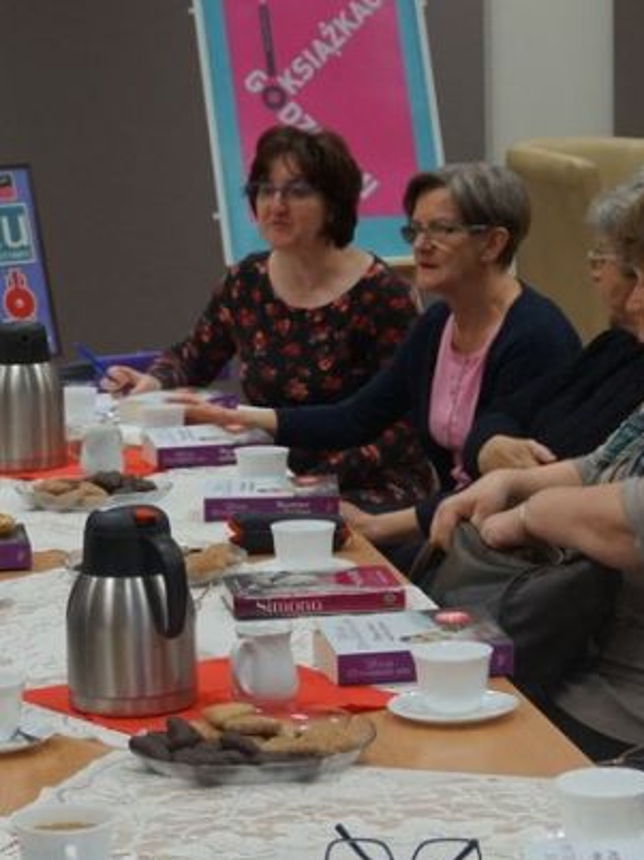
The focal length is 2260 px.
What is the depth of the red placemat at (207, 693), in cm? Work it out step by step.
Opposite edges: (68, 716), (381, 689)
Actual size: about 34.0 cm
Size in pixels = sqrt((381 - 68)^2 + (716 - 689)^2) = 314 px
Distance = focal length * actual size / size in pixels = 2260 * 34.0 / 314 = 244.7 cm
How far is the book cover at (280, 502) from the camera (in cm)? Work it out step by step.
Opposite edges: (202, 501), (340, 498)
Actual size: about 21.6 cm
Size in pixels = sqrt((340 - 202)^2 + (501 - 498)^2) = 138 px
Distance = focal length * actual size / size in pixels = 2260 * 21.6 / 138 = 353.7 cm
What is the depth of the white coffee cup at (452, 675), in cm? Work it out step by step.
Opposite edges: (414, 667), (491, 667)
Actual size: about 8.0 cm
Size in pixels = 491 - 414 = 77 px
Distance = focal length * actual size / size in pixels = 2260 * 8.0 / 77 = 234.8 cm
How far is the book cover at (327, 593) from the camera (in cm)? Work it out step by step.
Opposite edges: (228, 598), (407, 587)
Actual size: about 22.2 cm
Size in pixels = sqrt((407 - 228)^2 + (598 - 587)^2) = 179 px
Distance = focal length * actual size / size in pixels = 2260 * 22.2 / 179 = 280.3 cm
